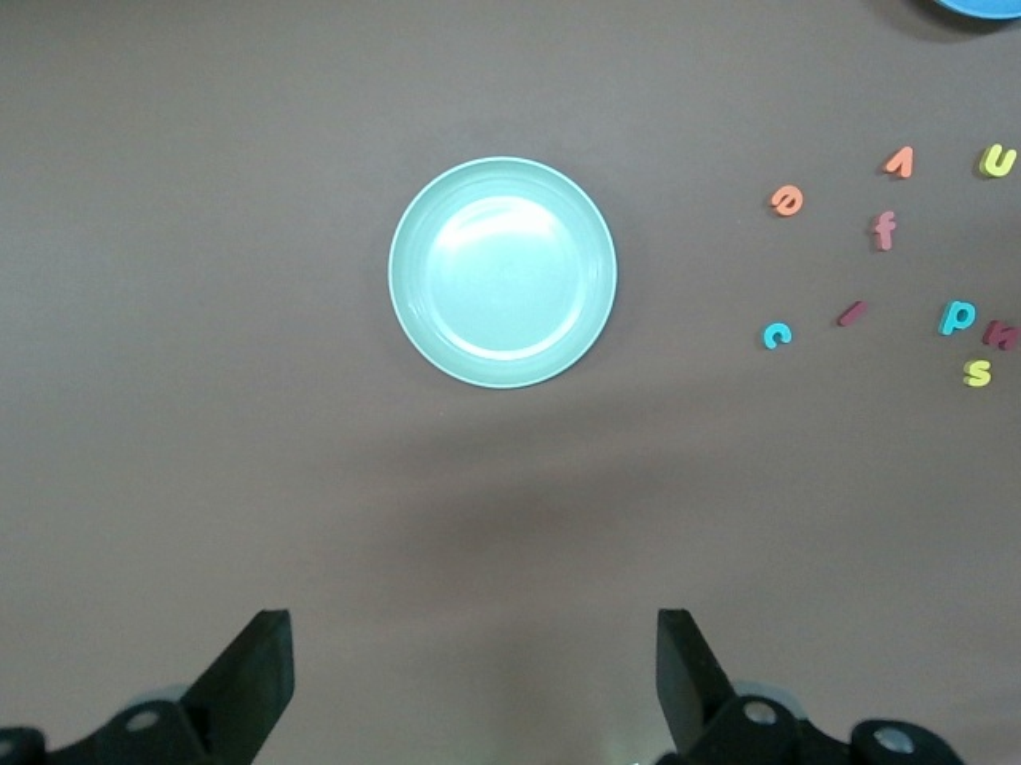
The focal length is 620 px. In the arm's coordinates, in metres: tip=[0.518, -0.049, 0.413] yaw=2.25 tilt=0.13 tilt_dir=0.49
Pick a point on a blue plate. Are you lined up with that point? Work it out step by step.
Blue plate: at (501, 251)
Where the gripper would land: (514, 363)
Error right in the image ≈ -0.010 m
Error up in the image ≈ 0.101 m
Image right, in the arm's axes = (cos(yaw), sin(yaw)) = (cos(2.25), sin(2.25)) = (-0.628, 0.778)
Image up, in the arm's axes = (-sin(yaw), cos(yaw)) = (-0.778, -0.628)
Move = error right × image right + error up × image up = -0.010 × (-0.628, 0.778) + 0.101 × (-0.778, -0.628) = (-0.072, -0.071) m
Goal = tip + move = (0.518, -0.049) + (-0.072, -0.071) = (0.446, -0.120) m
Length of the move = √((-0.072)² + (-0.071)²) = 0.101 m
Lined up (within 0.02 m)? 0.101 ≥ 0.02, so no
